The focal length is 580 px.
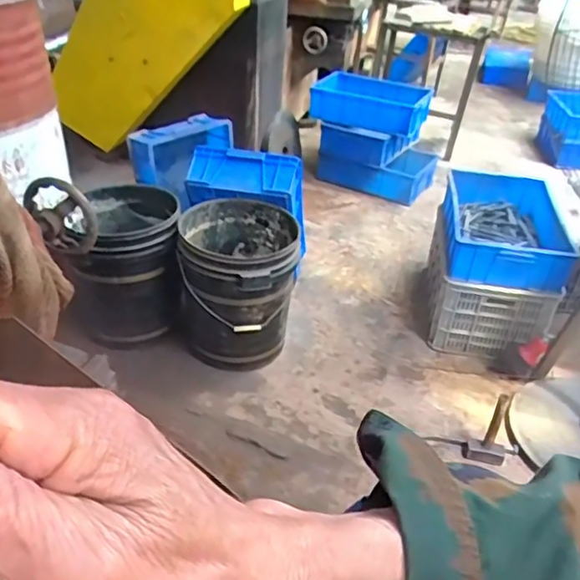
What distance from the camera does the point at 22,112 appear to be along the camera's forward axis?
71.59 inches

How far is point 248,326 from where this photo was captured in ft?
6.030

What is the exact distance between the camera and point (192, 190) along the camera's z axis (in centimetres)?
205.1

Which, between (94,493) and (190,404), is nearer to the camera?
(94,493)

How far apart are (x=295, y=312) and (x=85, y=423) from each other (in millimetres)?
2140

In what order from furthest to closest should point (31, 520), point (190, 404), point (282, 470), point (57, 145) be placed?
point (57, 145) > point (190, 404) > point (282, 470) > point (31, 520)

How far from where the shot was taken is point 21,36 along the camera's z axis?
1.717 metres

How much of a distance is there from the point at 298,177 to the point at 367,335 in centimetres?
62.9

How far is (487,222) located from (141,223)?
1289 mm

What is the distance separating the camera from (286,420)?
1.716m

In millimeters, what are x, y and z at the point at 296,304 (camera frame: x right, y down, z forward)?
(25, 59, 2362)

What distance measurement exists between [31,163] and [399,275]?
1.474 metres

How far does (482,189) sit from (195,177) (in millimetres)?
1035

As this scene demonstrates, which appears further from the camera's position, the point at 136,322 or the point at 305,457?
the point at 136,322

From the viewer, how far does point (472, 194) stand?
7.119 feet

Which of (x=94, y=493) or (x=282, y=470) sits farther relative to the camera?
(x=282, y=470)

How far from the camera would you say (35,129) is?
73.12 inches

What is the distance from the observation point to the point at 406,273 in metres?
2.467

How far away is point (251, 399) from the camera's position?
180.4 centimetres

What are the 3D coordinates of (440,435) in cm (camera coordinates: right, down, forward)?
(44.5, 43.0, 173.4)

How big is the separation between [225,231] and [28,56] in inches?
31.74

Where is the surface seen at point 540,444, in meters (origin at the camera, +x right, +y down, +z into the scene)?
(0.706, 0.435, 1.649)

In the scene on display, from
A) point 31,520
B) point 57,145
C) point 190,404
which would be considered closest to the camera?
point 31,520
